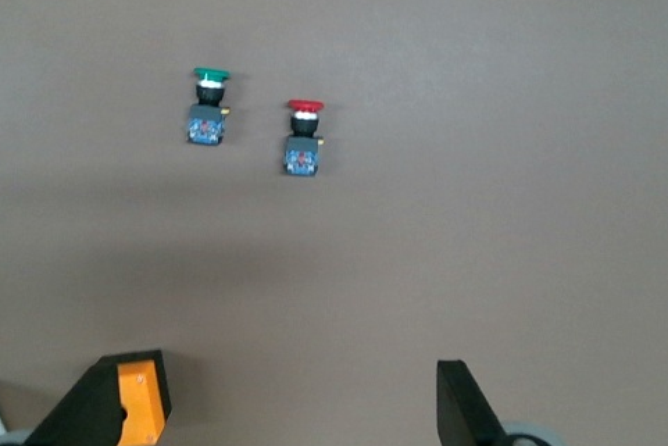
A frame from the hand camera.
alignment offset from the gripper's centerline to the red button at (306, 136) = right 0.6 cm, then up 5.3 cm
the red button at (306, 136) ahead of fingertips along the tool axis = 41.6 cm
